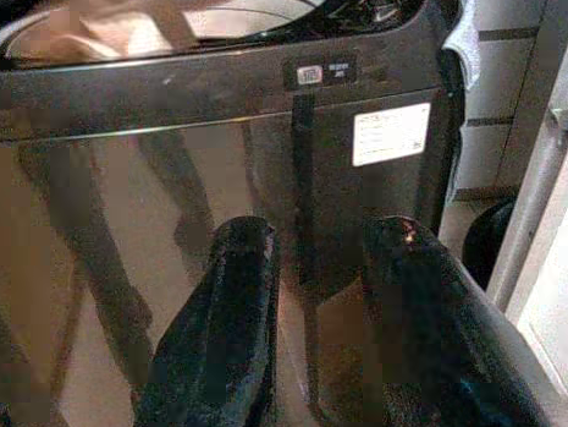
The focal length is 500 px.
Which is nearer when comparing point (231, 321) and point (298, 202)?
point (231, 321)

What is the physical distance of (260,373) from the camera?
62 mm

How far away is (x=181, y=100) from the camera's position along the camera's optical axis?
0.325m

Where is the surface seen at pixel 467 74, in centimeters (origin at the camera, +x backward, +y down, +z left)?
(-33.4, -9.5, -12.6)

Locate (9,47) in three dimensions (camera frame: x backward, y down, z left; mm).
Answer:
(-547, -187, 309)

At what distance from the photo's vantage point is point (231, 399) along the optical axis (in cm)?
5.9

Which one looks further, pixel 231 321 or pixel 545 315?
pixel 545 315

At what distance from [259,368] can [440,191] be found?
14.44 inches

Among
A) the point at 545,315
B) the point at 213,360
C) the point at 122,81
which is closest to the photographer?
the point at 213,360

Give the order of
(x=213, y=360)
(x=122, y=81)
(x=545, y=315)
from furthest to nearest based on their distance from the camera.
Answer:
1. (x=545, y=315)
2. (x=122, y=81)
3. (x=213, y=360)

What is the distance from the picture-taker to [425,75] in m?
0.331

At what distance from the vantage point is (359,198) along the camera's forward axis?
0.392 m

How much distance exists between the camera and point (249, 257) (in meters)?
0.082

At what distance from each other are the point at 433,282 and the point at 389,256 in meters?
0.012

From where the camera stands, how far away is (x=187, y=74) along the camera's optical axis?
315 mm

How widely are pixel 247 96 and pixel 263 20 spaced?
1.243 ft

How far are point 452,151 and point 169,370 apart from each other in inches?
13.88

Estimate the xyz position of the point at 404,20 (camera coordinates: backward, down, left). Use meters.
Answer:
(-0.318, -0.126, -0.079)

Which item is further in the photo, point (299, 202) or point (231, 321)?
point (299, 202)

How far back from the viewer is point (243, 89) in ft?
1.057

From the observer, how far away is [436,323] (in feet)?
0.219

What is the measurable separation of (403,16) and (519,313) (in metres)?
0.293

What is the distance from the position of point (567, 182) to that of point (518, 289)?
11.2cm
